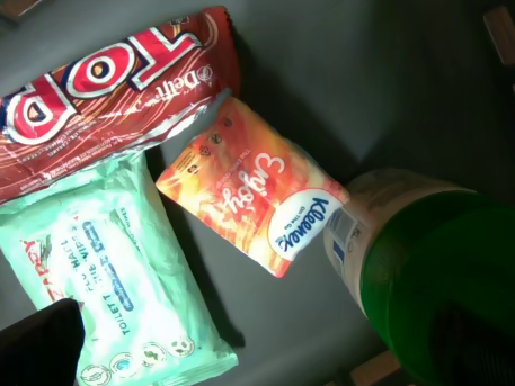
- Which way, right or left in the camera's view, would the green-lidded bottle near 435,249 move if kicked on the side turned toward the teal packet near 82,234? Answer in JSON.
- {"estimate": "right"}
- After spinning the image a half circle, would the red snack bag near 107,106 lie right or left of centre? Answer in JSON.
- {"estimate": "right"}
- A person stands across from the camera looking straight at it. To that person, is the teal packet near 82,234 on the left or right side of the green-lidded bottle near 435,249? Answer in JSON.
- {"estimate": "right"}
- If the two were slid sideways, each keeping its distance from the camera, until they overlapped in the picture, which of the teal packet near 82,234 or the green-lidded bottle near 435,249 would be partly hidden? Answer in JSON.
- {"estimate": "the teal packet"}
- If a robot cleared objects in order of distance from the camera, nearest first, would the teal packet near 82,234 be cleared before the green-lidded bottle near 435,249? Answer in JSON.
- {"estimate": "no"}
